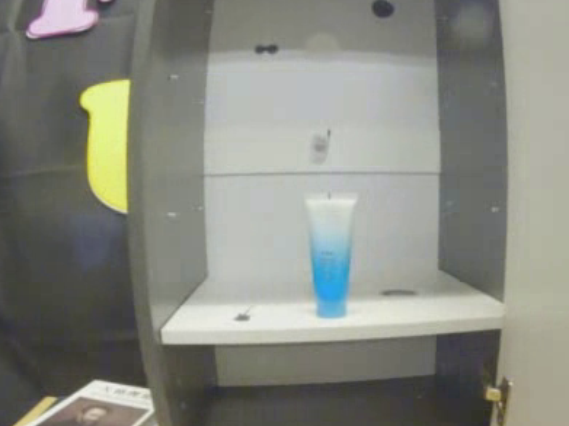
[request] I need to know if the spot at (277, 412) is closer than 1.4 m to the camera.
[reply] yep
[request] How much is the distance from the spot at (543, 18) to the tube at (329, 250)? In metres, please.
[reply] They're about 0.337 m apart.
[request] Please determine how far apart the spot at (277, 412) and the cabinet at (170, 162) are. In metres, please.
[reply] Somewhere around 0.434 m.
